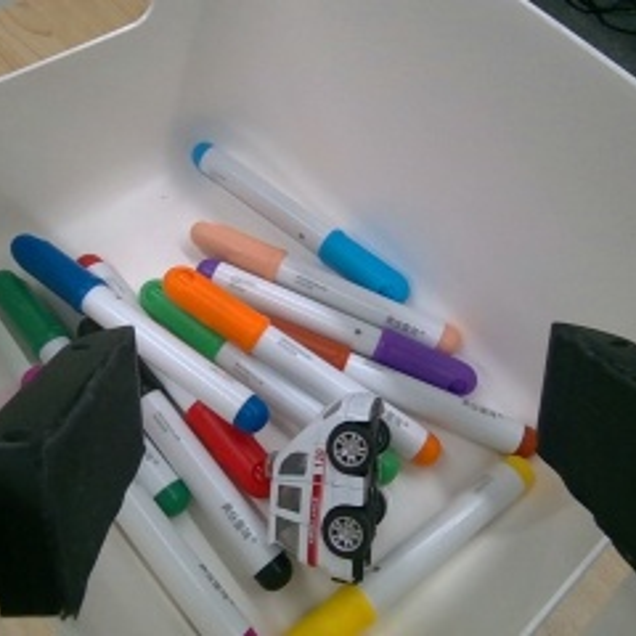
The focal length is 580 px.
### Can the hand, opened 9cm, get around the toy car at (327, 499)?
Yes

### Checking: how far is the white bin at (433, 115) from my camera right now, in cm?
21.2cm

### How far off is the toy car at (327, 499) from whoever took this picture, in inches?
7.6in

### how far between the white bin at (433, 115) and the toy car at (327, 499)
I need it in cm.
14.3cm

